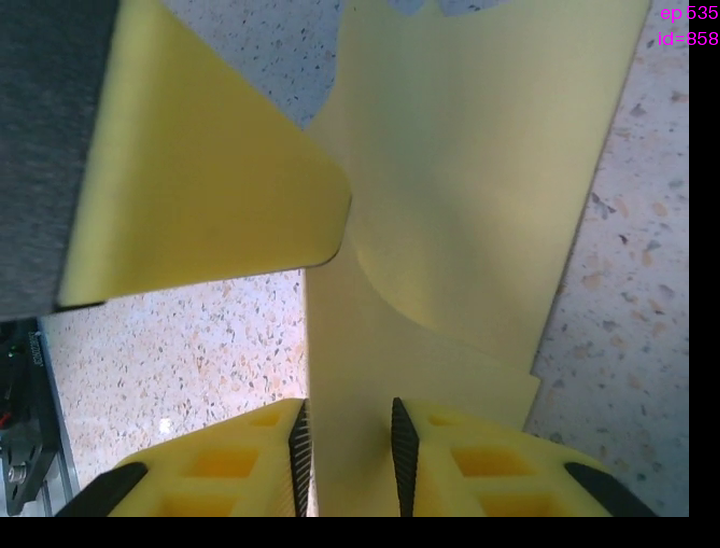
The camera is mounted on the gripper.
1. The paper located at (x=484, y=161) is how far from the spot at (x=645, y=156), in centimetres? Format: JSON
{"result_cm": 3.7}
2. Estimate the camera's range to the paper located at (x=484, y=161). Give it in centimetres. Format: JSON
{"result_cm": 11.6}
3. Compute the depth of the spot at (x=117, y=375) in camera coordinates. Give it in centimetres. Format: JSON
{"result_cm": 24.1}
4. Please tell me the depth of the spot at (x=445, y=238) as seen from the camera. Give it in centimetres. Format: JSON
{"result_cm": 11.8}
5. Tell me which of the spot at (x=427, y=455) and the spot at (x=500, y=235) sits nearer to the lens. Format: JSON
{"result": "spot at (x=427, y=455)"}
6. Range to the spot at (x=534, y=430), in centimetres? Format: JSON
{"result_cm": 9.5}
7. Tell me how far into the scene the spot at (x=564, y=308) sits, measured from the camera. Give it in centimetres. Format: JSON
{"result_cm": 9.6}
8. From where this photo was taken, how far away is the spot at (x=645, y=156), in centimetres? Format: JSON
{"result_cm": 9.1}
